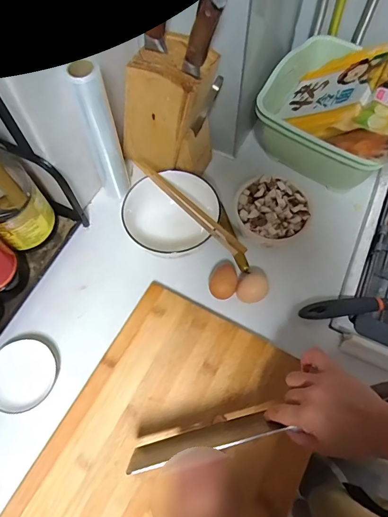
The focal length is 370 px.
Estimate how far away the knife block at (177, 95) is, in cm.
60.1
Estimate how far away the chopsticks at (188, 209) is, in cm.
57.9
